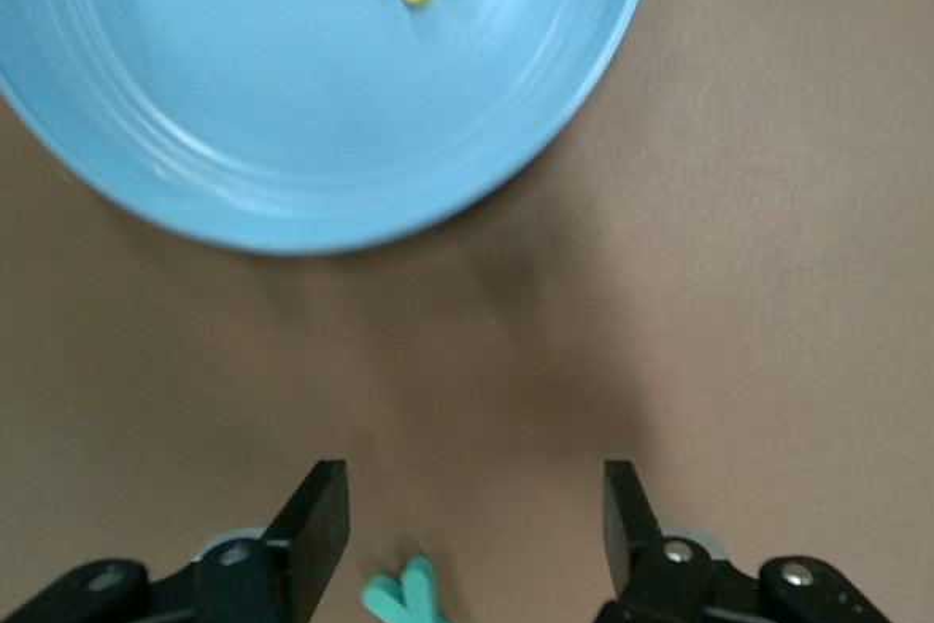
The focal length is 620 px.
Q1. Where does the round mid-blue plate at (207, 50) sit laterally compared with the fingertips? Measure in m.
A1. Left by 0.082 m

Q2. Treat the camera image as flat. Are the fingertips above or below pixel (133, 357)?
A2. Below

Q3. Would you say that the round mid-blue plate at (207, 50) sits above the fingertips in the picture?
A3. Yes

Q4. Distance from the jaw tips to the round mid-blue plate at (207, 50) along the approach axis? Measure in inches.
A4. 1.2 in

